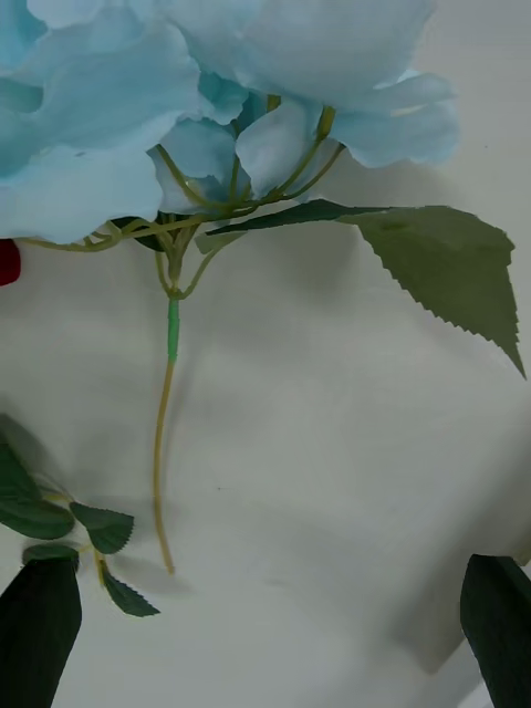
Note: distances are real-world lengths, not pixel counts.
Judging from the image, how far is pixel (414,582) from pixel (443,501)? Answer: 0.057 m
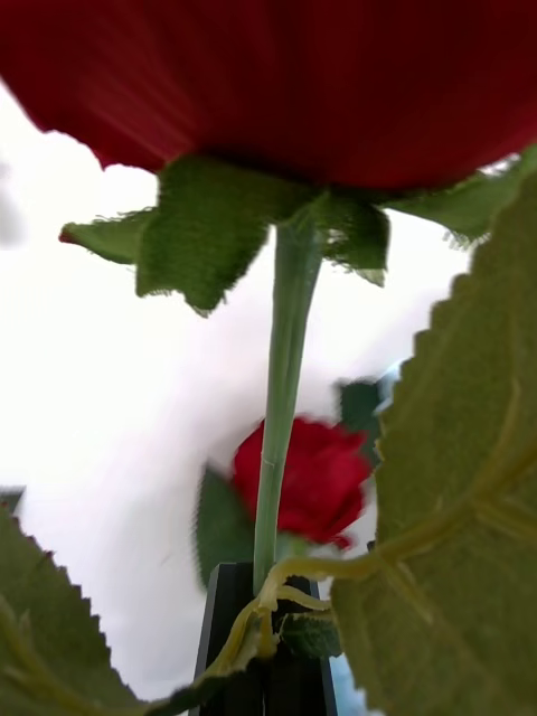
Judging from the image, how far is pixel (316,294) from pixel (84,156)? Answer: 0.176 m
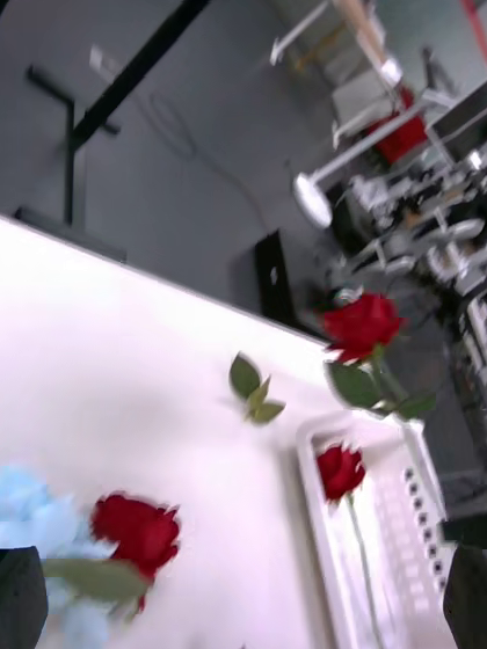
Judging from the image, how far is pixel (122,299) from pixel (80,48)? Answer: 2.085 m
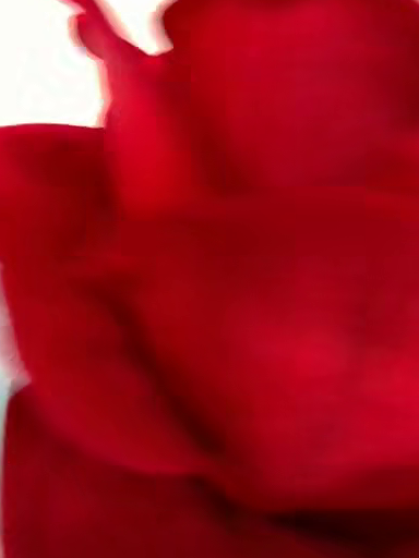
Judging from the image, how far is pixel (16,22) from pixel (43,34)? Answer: 0.006 m
